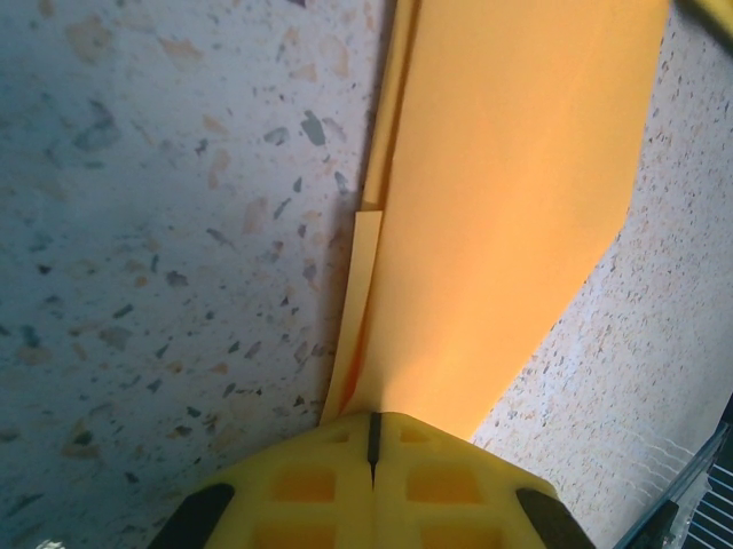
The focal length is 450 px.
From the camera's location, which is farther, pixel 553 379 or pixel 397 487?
pixel 553 379

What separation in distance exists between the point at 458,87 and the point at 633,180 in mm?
90

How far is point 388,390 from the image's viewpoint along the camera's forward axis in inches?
3.47

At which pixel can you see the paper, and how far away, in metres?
(515, 206), 0.095 metres

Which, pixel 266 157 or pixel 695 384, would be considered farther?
pixel 695 384

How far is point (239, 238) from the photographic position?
0.203 ft

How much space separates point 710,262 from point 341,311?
250mm

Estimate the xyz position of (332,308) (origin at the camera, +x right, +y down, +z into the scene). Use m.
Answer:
(-0.006, 0.006, 0.077)

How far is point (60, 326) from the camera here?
51mm

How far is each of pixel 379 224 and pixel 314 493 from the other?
4.5cm

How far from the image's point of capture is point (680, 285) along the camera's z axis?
0.215 metres

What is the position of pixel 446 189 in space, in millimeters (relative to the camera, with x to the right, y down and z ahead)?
(14, -15, 79)

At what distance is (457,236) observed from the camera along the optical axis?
3.37 inches

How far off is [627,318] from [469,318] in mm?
115

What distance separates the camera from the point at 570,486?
20.5 cm

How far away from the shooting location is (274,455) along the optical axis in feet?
0.234

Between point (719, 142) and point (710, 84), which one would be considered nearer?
point (710, 84)

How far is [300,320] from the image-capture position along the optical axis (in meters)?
0.073
